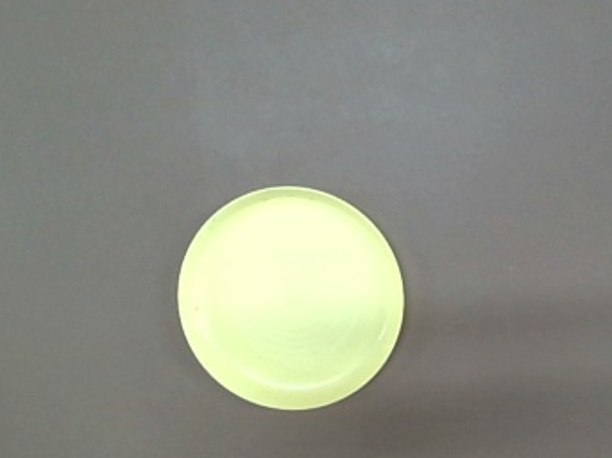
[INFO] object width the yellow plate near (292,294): 18.8 centimeters
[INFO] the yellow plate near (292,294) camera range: 57.8 centimeters
